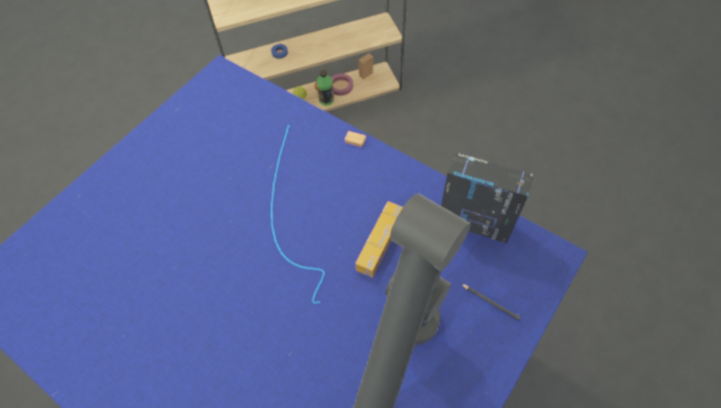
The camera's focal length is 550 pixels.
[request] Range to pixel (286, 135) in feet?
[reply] about 4.9ft
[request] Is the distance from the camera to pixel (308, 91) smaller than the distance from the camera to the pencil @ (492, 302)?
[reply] no
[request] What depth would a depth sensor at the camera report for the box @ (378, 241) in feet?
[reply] about 4.1ft
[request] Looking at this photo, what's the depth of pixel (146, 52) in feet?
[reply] about 8.4ft
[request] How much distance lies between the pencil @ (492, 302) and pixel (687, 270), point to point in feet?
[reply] about 3.6ft
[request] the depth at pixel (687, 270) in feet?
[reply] about 6.3ft
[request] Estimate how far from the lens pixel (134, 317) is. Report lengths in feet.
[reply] about 4.0ft
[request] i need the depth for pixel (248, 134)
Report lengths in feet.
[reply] about 4.9ft
